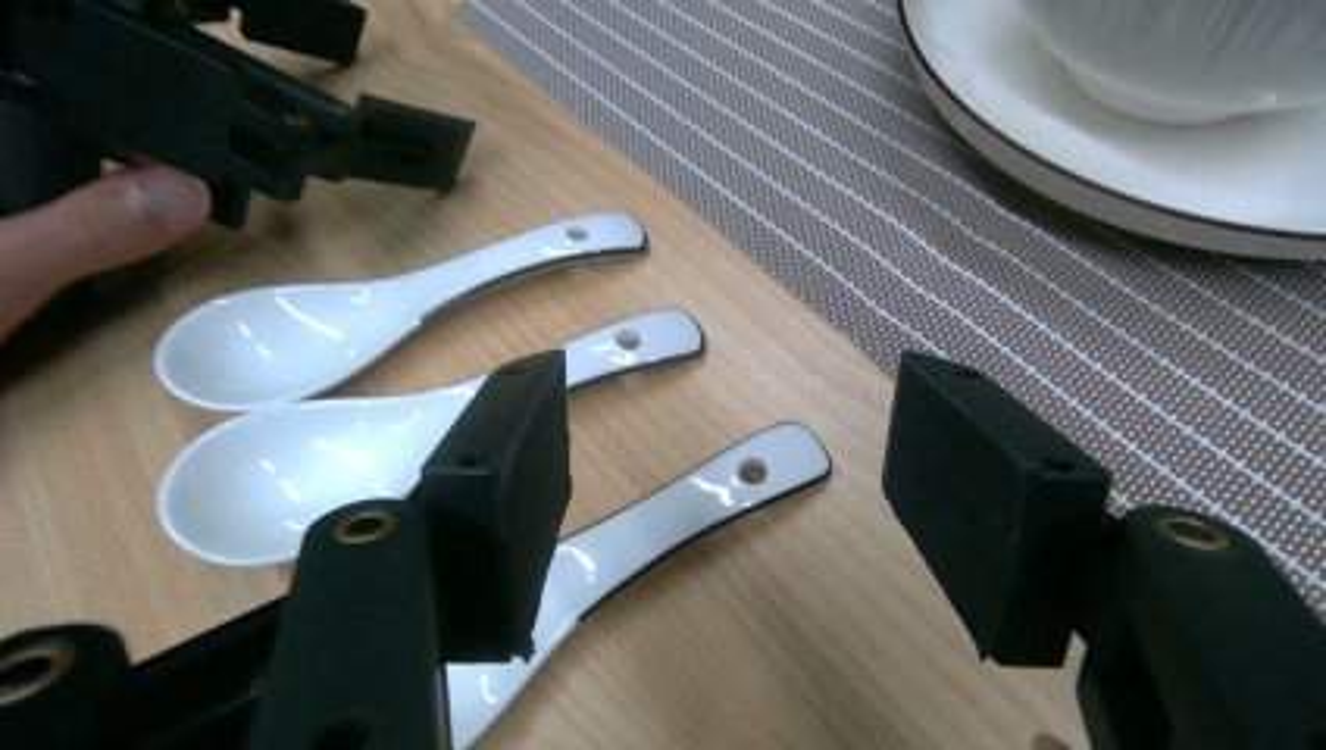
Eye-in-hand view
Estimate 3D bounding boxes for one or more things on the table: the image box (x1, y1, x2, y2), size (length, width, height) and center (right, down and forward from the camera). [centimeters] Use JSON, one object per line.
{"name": "white ceramic spoon", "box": [156, 216, 647, 409], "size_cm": [13.2, 3.2, 2.3], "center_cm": [-6.9, -1.9, 19.1]}

